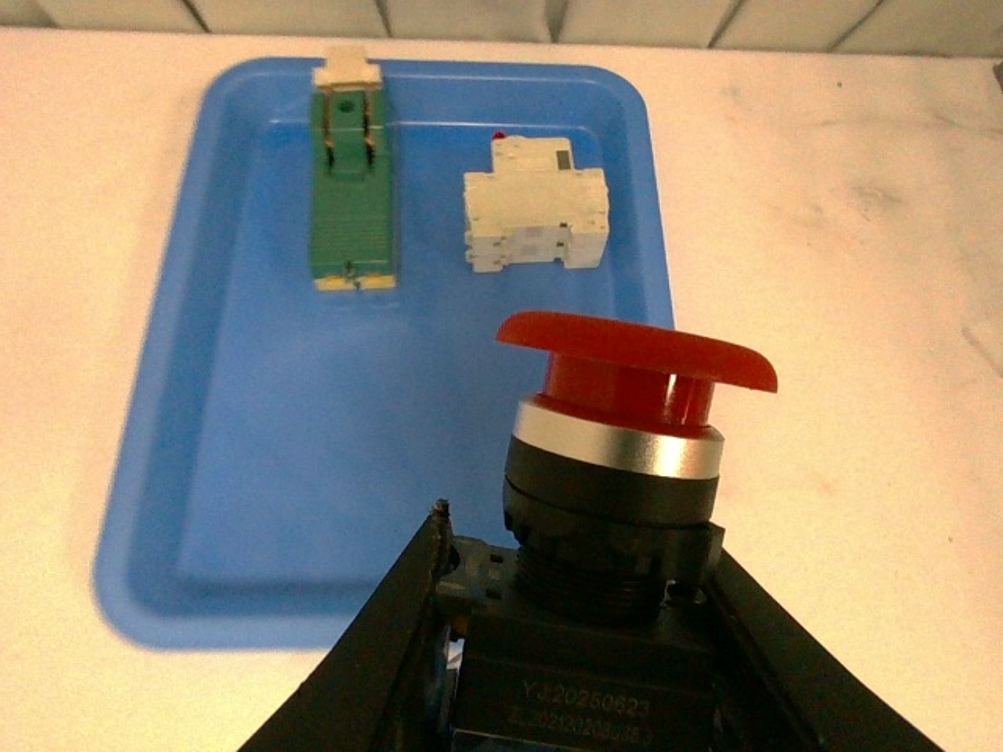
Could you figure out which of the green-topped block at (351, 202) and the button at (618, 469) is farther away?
green-topped block

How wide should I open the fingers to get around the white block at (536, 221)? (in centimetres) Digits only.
7.7

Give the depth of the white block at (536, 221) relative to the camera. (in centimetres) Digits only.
32.7

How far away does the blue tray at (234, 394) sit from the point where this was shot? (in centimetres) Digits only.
32.3

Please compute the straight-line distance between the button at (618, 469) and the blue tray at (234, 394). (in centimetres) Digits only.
29.0

